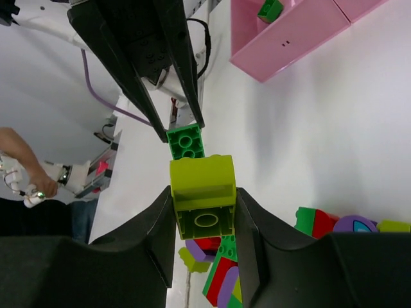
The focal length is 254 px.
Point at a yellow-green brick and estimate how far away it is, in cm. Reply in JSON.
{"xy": [204, 192], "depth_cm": 12.2}
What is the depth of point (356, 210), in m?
0.25
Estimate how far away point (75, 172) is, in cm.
108.9
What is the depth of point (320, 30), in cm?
32.7
